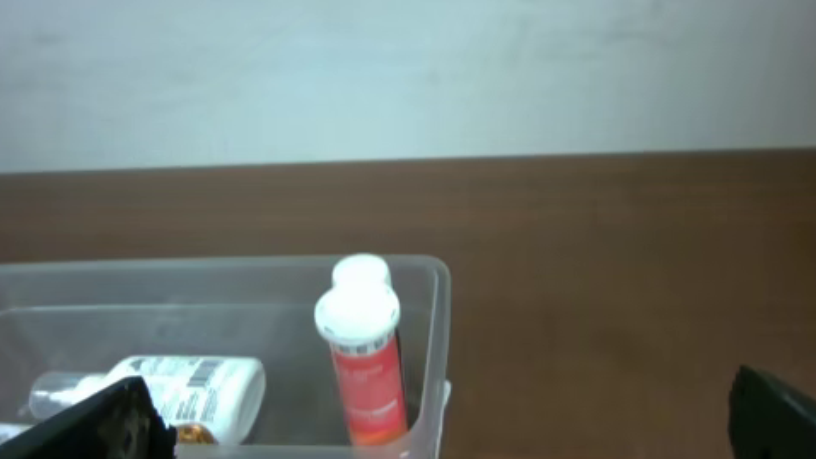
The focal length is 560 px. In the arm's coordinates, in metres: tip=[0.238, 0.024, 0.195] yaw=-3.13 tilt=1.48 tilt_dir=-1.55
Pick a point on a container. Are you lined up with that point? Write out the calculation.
Container: pixel (12, 323)
Where the gripper would land if it went straight down: below the picture
Offset right in the picture ≈ -0.296 m
Offset up in the picture ≈ 0.215 m
Picture right, in the arm's axes = (cos(yaw), sin(yaw)) = (cos(-3.13), sin(-3.13)) = (-1.000, -0.012)
Picture up, in the arm's axes = (-sin(yaw), cos(yaw)) = (0.012, -1.000)
Move = offset right × picture right + offset up × picture up = -0.296 × (-1.000, -0.012) + 0.215 × (0.012, -1.000) = (0.299, -0.211) m
Goal = tip + move = (0.238, 0.024) + (0.299, -0.211) = (0.537, -0.187) m
Distance to move = √(0.299² + (-0.211)²) = 0.366 m
Lined up (within 0.02 m)? 0.366 ≥ 0.02, so no
